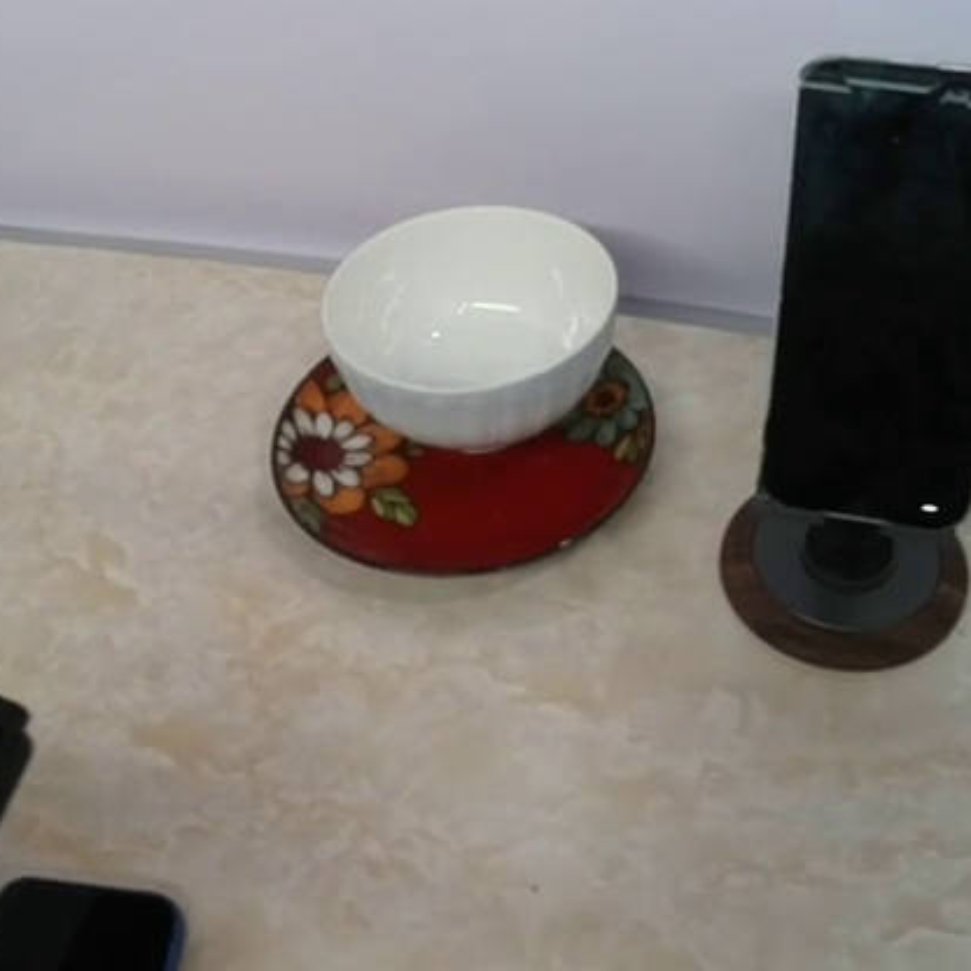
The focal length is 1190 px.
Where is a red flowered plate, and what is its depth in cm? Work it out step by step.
Position in the image: (390, 503)
Opposite edges: (274, 470), (647, 458)
Size in the image = √((647 - 274)² + (470 - 458)²) = 373 px
Actual size ≈ 15.3 cm
Depth = focal length × actual size / size in the image = 1190 × 15.3 / 373 = 48.8 cm
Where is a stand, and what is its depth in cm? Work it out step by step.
Position in the image: (836, 594)
Opposite edges: (722, 572), (960, 610)
Size in the image = √((960 - 722)² + (610 - 572)²) = 241 px
Actual size ≈ 9.0 cm
Depth = focal length × actual size / size in the image = 1190 × 9.0 / 241 = 44.4 cm
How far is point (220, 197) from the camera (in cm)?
64.4
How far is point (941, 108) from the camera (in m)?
0.315
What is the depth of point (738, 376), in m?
0.510
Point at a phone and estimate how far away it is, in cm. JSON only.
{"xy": [909, 150], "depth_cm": 32.3}
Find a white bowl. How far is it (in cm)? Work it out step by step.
Position in the image: (467, 320)
Opposite edges: (325, 327), (612, 327)
Size in the image = 612 - 325 = 287 px
Actual size ≈ 11.2 cm
Depth = focal length × actual size / size in the image = 1190 × 11.2 / 287 = 46.4 cm
